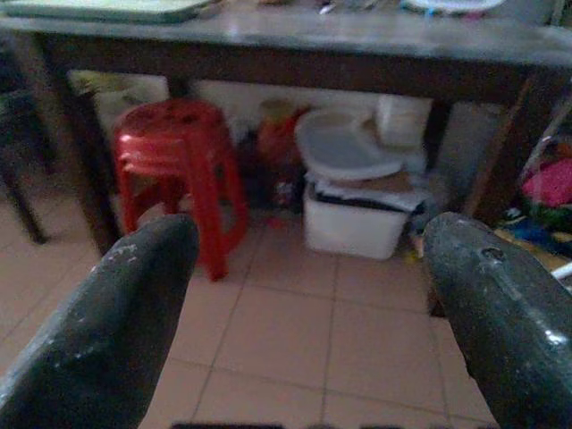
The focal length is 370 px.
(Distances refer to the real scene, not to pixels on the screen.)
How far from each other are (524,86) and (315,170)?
0.561 m

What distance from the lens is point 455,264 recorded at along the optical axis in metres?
0.085

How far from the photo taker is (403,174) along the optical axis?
107.7cm

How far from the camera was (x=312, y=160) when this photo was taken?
1.083 meters

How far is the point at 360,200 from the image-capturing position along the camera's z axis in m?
1.033

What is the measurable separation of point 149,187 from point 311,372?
705 mm

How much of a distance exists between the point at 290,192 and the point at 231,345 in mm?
558

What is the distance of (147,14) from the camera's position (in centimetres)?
67.5

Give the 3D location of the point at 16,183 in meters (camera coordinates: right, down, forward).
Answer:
(-0.796, -0.088, 1.064)

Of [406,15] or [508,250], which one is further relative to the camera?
[406,15]

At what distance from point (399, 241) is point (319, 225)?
304 mm

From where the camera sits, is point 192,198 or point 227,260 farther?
point 227,260

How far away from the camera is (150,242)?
7.6 centimetres

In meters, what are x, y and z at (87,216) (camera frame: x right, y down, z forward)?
(-0.560, 0.009, 1.012)

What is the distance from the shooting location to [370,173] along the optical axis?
1.048 meters

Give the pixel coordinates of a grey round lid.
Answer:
[343, 152]

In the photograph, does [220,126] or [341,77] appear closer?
[341,77]

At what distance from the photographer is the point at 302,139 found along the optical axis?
3.835 ft
